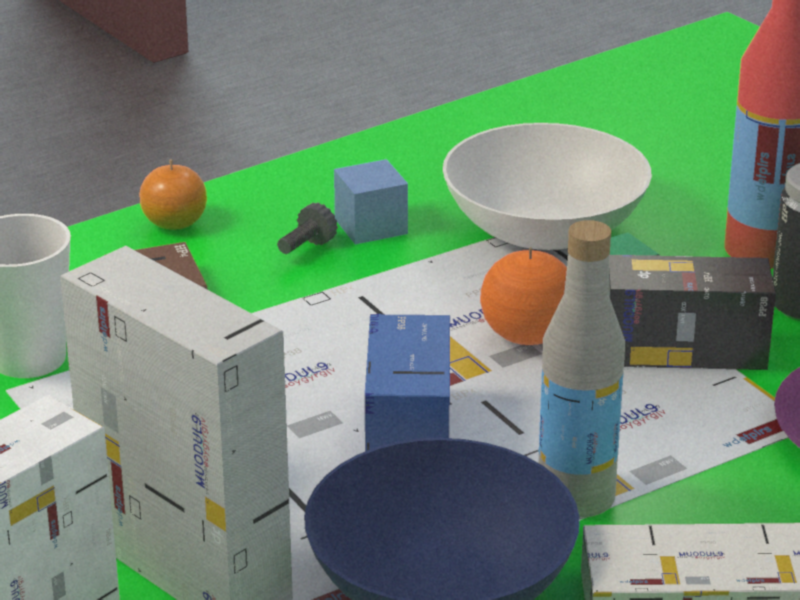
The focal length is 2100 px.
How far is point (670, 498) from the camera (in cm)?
160.7
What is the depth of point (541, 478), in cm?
153.5
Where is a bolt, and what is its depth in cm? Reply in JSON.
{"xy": [310, 228], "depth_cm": 192.1}
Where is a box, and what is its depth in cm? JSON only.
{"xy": [407, 378], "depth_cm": 161.5}
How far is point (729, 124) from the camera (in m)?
2.157
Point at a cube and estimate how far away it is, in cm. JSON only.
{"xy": [371, 201], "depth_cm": 192.8}
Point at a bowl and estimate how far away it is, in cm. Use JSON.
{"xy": [441, 523], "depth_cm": 156.1}
